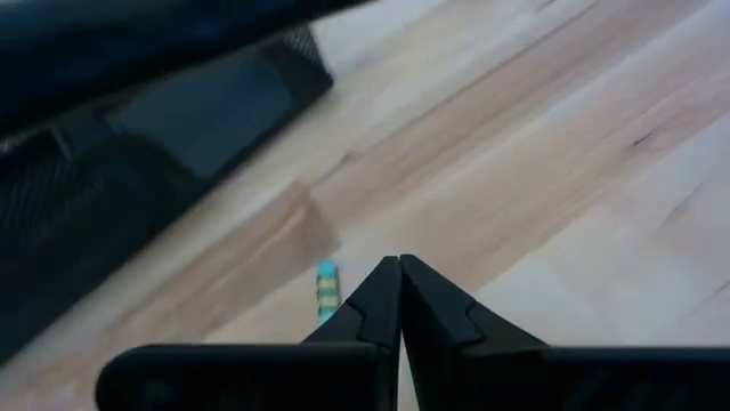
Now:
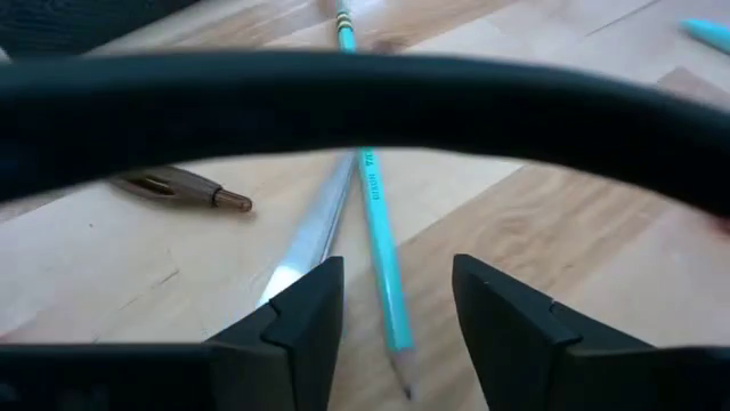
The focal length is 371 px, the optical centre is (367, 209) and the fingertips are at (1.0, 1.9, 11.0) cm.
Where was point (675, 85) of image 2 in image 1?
out of view
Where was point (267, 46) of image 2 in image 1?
[226, 329]
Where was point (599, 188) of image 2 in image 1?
out of view
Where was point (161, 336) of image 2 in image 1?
out of view
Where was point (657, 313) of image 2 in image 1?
out of view
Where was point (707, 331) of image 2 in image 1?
out of view
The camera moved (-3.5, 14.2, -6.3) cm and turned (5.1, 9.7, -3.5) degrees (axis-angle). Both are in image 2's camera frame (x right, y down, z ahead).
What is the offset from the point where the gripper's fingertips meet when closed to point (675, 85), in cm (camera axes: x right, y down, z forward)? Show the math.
Same point in image 1: out of view, so can't triangulate
Depth by eye ≈ 18.0 cm
Right of the camera ≈ 15.2 cm
Down from the camera ≈ -6.1 cm
From the fingertips = (right, down, depth) − fingertips = (15.2, -6.1, 18.0) − (1.0, 1.9, 11.0) = (14.2, -8.0, 7.0) cm
Between the fingers? no
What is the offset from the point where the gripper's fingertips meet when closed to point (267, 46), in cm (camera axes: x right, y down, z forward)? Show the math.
Same point in image 1: (226, 329)
Lens distortion: small
Without the rotation = (226, 329) rotated by (-5.1, -9.7, 3.5) degrees = (132, 367)
Shift in y = 367 − 46 = 321 px
Pixels from centre = 367 − 209 = 158 px
Depth = (focal length × move down − pixels from centre × move ahead) ÷ shift = (371 × 14.2 − 158 × (-6.3)) ÷ 321 = (5268.2 − (-995.4)) ÷ 321 = 6263.6 ÷ 321 = 19.5 cm
Right of the camera = (x − centre x) × depth ÷ focal length = (267 − 367) × 19.5 ÷ 371 = -5.3 cm
Down from the camera = (y − centre y) × depth ÷ focal length = (46 − 209) × 19.5 ÷ 371 = -8.6 cm
From the fingertips = (right, down, depth) − fingertips = (-5.3, -8.6, 19.5) − (1.0, 1.9, 11.0) = (-6.3, -10.5, 8.5) cm
Between the fingers? no
